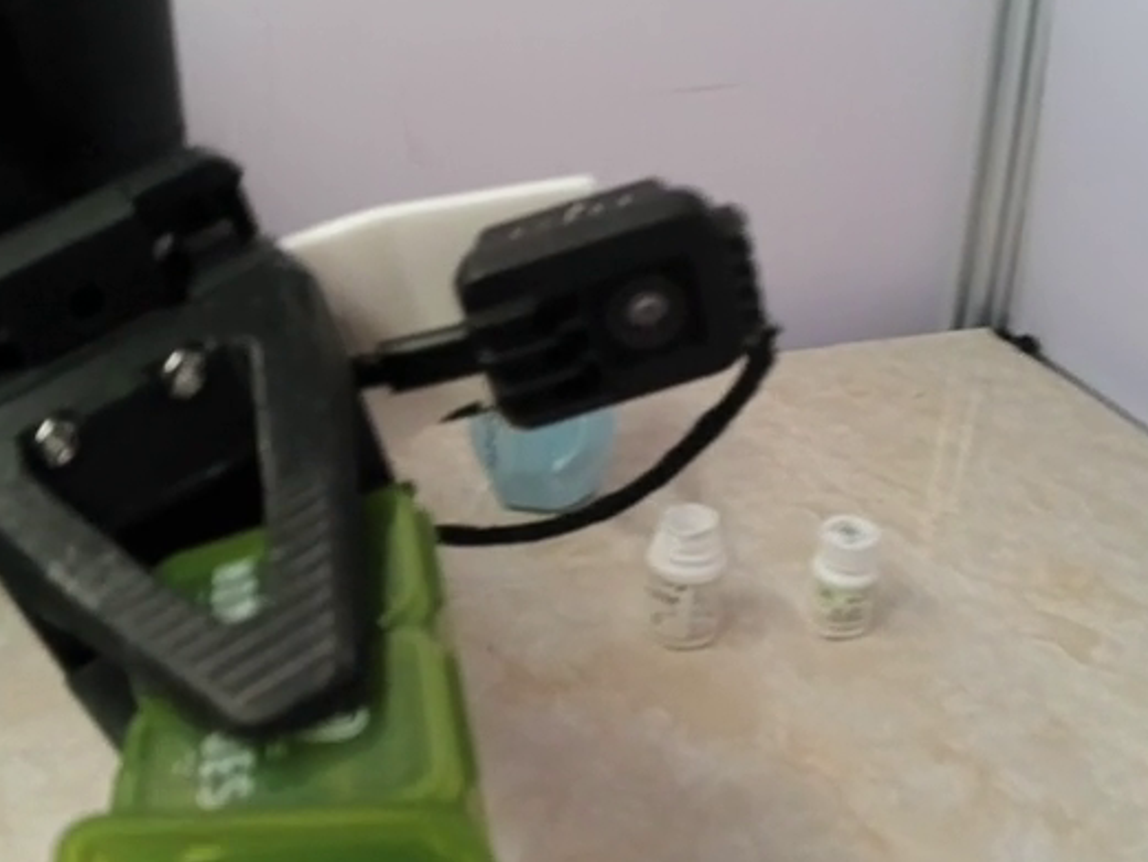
The white bottle cap near column 688, row 547 is roughly 29 mm across.
The small white bottle near column 845, row 558 has a width of 27 mm.
The real-world length of the small white bottle near column 845, row 558 comes to approximately 55 mm.
A straight line from the white bottle cap near column 688, row 547 to the small white bottle near column 845, row 558 would be 70 mm long.
In camera coordinates, the white bottle cap near column 688, row 547 has a depth of 466 mm.
